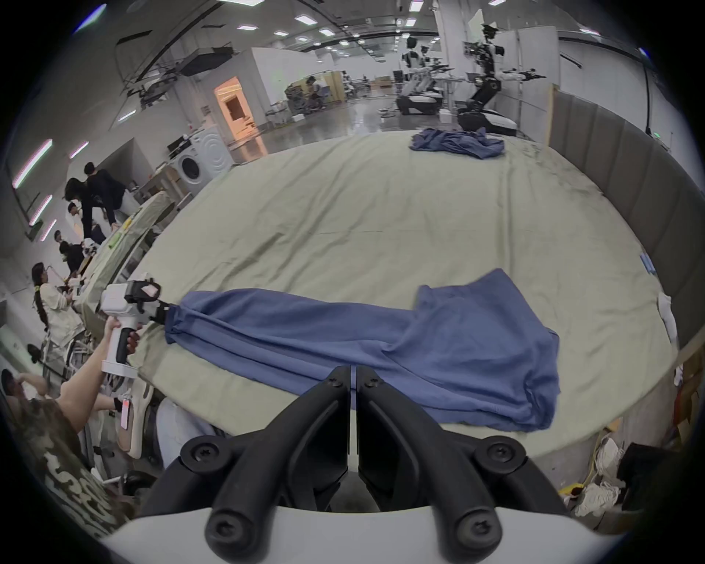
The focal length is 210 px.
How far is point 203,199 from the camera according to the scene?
809mm

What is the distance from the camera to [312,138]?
286.5 cm

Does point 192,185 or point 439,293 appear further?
point 192,185

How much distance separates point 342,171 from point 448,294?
50.5 centimetres

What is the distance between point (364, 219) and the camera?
409 millimetres

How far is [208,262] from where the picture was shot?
0.44 metres

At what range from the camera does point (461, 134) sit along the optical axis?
577mm

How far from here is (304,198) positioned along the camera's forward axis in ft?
1.69

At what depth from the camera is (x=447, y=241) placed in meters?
0.33

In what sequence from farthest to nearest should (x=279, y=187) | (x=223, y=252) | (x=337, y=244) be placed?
(x=279, y=187) > (x=223, y=252) > (x=337, y=244)

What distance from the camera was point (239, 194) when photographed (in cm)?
67.6

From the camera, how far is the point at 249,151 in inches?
140.39

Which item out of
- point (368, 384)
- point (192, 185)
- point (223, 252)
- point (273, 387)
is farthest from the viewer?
point (192, 185)

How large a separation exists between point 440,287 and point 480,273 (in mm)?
74

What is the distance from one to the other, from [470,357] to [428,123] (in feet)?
11.43

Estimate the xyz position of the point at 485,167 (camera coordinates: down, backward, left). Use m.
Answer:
(-0.342, -0.481, -0.399)

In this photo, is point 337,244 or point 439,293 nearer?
point 439,293

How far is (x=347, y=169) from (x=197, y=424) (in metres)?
0.76

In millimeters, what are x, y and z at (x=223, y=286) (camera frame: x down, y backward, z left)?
(9, -371, 260)

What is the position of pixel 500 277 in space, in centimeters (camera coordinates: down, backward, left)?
(-0.7, -25.2, -21.3)

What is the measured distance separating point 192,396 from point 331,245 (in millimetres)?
360

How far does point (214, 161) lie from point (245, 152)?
6.718 ft

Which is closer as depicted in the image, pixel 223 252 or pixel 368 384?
pixel 368 384
